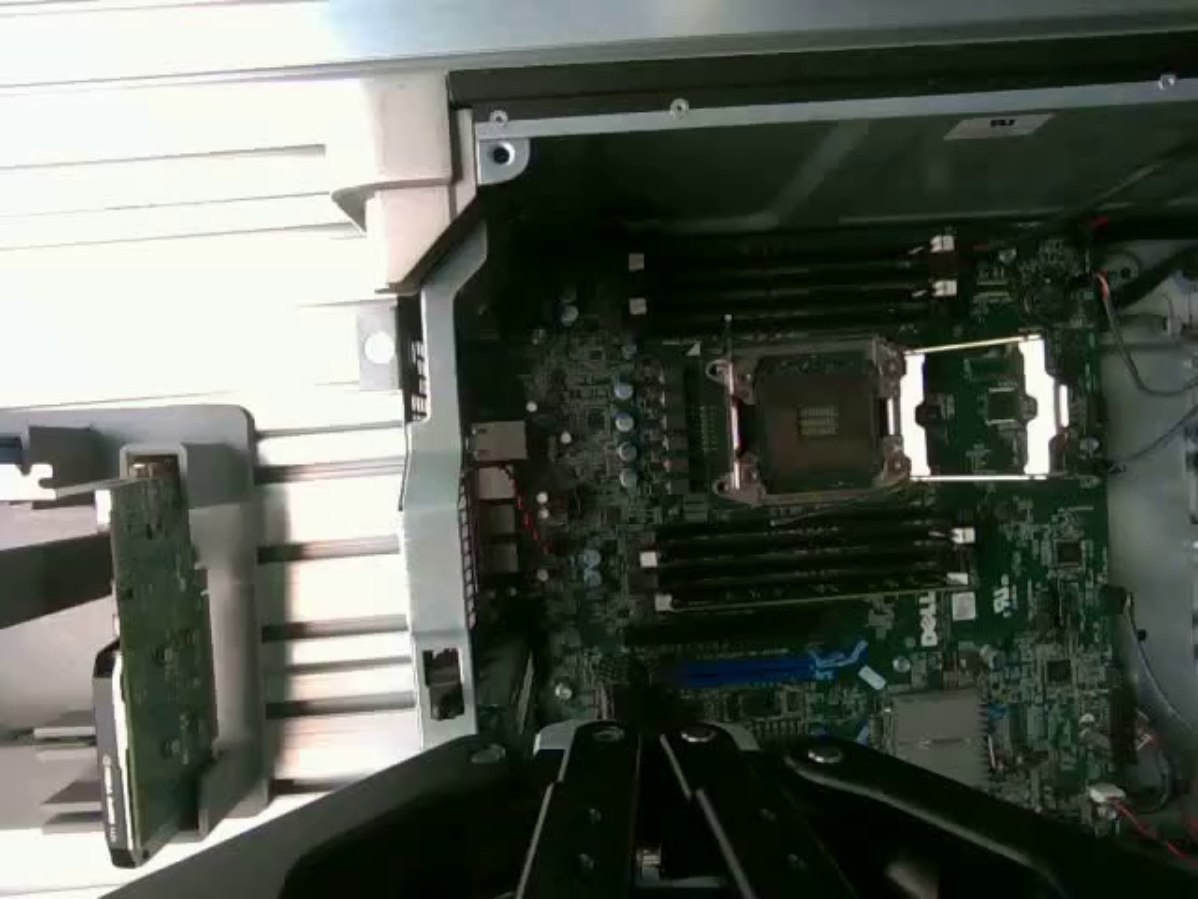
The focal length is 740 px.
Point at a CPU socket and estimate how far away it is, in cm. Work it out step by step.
Pixel: (813, 407)
Edge pixels: (728, 427), (898, 416)
Size in the image = √((898 − 728)² + (427 − 416)²) = 170 px
Real size ≈ 8.2 cm
Distance = focal length × real size / size in the image = 740 × 8.2 / 170 = 35.7 cm
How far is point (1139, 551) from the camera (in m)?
0.361
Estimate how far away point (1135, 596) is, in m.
0.361
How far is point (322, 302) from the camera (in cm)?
36.5
